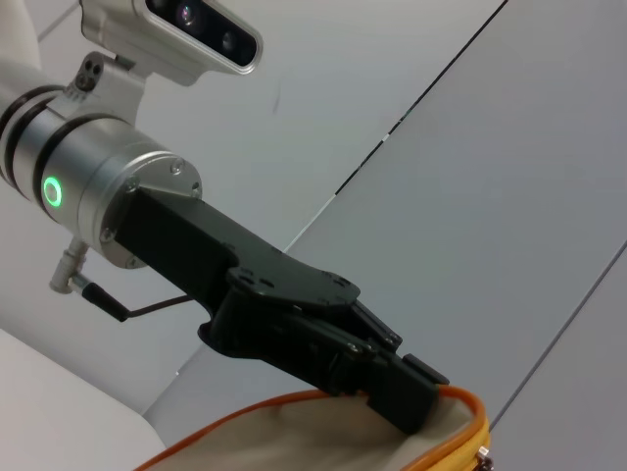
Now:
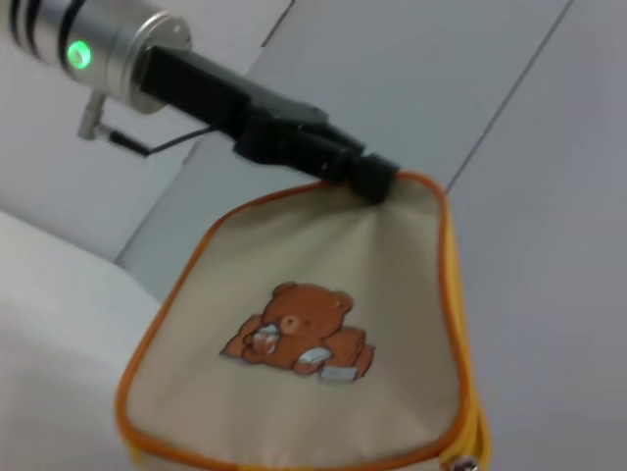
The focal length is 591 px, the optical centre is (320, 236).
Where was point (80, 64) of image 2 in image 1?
[55, 201]
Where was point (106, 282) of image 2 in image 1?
[119, 443]
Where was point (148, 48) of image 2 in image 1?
[131, 190]
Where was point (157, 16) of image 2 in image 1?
[150, 154]
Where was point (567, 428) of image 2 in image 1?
out of view
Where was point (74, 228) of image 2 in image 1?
[107, 373]
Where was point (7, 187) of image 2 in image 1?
[43, 323]
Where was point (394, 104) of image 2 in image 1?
[468, 276]
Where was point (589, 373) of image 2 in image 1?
out of view
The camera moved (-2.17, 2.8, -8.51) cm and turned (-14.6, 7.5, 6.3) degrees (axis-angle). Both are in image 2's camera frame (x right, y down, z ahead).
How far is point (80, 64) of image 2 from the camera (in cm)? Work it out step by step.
Same point in image 1: (55, 201)
Lens distortion: small
Without the rotation = (55, 201) rotated by (14.6, -7.5, -6.3) degrees = (-71, 74)
Parallax in x = -71 - 80 = -151 px
Pixels from centre = -71 - 320 = -391 px
Depth = (focal length · move right - pixels from centre · move ahead) / parallax = (591 · (-2.17) - (-391) · (-8.51)) / (-151) = (-1282.47 - 3327.41) / (-151) = -4609.88 / (-151) = 30.5 cm
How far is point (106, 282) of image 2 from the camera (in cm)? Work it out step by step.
Same point in image 1: (119, 443)
Lens distortion: small
Without the rotation = (119, 443) rotated by (14.6, -7.5, -6.3) degrees = (59, 315)
Parallax in x = 59 - 106 = -47 px
Pixels from centre = 59 - 320 = -261 px
Depth = (focal length · move right - pixels from centre · move ahead) / parallax = (591 · (-2.17) - (-261) · (-8.51)) / (-47) = (-1282.47 - 2221.11) / (-47) = -3503.58 / (-47) = 74.5 cm
